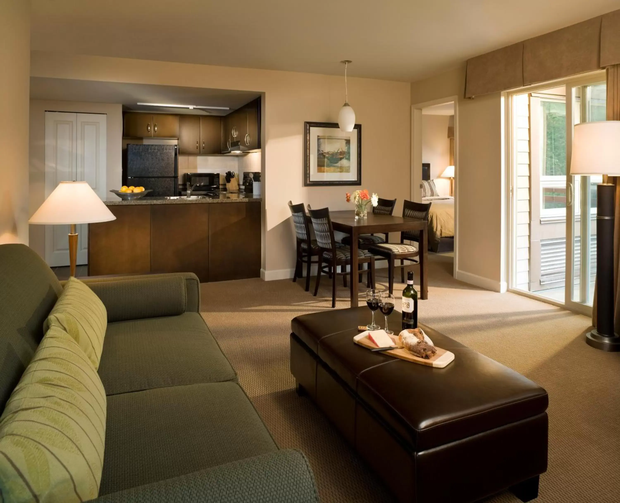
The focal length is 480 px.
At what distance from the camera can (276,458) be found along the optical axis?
3.39ft

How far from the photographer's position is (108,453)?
1333 millimetres

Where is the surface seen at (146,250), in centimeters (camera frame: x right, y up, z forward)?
(-182, 1, 537)

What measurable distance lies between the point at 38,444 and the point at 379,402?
47.6 inches

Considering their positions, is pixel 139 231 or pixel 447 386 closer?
pixel 447 386

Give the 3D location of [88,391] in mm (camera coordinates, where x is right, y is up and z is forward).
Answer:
(-570, -361, 1242)

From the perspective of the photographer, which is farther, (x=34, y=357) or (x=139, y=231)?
(x=139, y=231)

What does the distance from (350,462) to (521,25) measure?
148 inches

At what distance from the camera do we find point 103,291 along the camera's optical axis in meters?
2.51

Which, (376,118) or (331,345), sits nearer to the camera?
(331,345)

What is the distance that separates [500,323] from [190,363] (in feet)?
9.59

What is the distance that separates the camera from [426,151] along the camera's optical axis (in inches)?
408

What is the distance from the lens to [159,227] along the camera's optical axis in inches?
213

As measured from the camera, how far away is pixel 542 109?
4.86 meters

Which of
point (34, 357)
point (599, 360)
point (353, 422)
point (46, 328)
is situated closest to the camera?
point (34, 357)

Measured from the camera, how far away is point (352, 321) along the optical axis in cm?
260

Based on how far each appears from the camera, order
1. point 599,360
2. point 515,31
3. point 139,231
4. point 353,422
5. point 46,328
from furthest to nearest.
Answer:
point 139,231
point 515,31
point 599,360
point 353,422
point 46,328

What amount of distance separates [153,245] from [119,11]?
98.7 inches

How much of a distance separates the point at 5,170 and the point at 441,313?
3.47 m

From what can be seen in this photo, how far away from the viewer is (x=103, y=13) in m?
3.65

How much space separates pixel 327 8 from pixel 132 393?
3033mm

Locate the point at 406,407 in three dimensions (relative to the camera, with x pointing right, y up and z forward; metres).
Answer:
(0.34, -0.55, 1.70)

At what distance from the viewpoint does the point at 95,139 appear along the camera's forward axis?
21.4 feet
